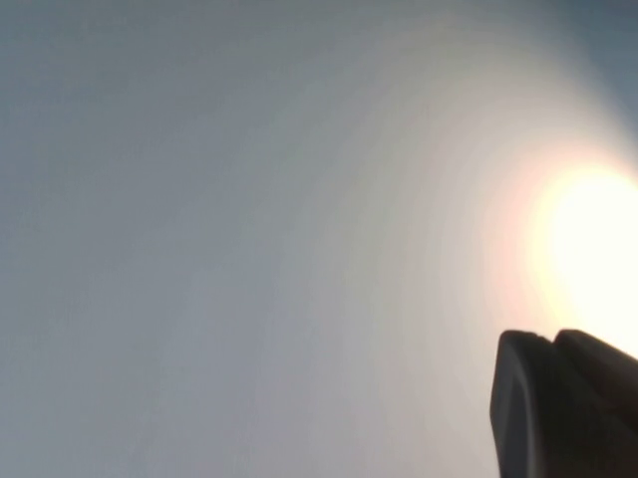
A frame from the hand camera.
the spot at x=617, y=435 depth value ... 8 cm.
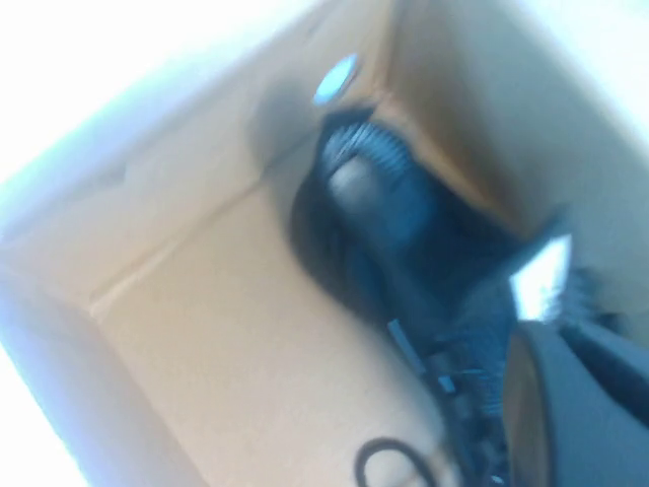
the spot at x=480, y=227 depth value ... 28 cm.
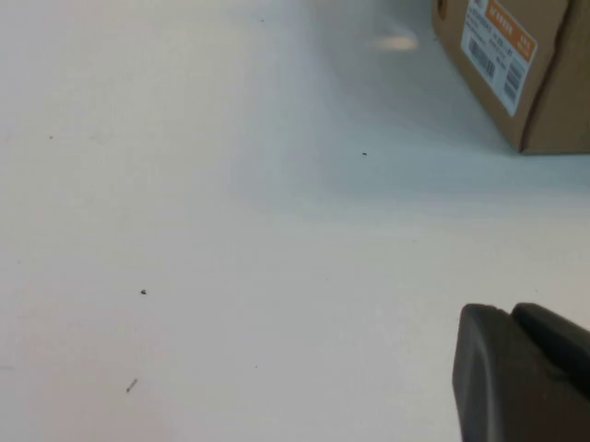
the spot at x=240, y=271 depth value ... 29 cm.
